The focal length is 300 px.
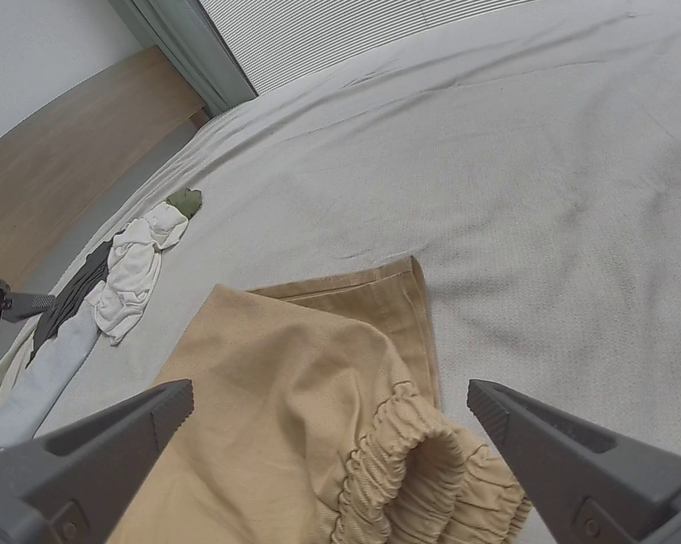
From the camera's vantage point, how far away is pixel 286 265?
10.93 inches

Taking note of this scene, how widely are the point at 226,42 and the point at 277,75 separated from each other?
297mm

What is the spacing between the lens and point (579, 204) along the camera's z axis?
16.9cm

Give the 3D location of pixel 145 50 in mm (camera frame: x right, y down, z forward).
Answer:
(-874, -969, 938)

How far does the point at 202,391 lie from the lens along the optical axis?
0.544ft

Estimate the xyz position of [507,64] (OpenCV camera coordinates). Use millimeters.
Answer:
(255, -301, 343)

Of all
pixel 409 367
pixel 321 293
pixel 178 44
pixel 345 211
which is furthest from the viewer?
pixel 178 44

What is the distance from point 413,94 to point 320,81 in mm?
517

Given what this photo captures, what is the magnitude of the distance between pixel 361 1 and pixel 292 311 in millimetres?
1181

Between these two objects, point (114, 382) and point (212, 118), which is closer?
point (114, 382)

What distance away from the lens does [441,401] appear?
0.472 ft

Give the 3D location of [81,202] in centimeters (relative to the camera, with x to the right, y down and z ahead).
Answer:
(-88.1, -21.2, 78.1)

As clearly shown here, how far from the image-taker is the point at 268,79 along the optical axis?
45.39 inches

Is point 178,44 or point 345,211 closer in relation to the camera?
point 345,211

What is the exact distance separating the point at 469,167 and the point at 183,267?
0.372 m

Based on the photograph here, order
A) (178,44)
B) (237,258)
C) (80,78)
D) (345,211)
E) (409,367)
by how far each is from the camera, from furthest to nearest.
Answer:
(178,44) > (80,78) > (237,258) > (345,211) > (409,367)

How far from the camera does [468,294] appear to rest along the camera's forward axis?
17.4cm

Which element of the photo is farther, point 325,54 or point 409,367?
point 325,54

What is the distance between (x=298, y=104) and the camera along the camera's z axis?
0.670 meters

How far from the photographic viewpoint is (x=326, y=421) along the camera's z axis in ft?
0.437

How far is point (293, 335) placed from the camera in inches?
6.64

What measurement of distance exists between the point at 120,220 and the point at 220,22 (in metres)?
0.972

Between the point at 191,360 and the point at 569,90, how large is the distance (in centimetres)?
45.5
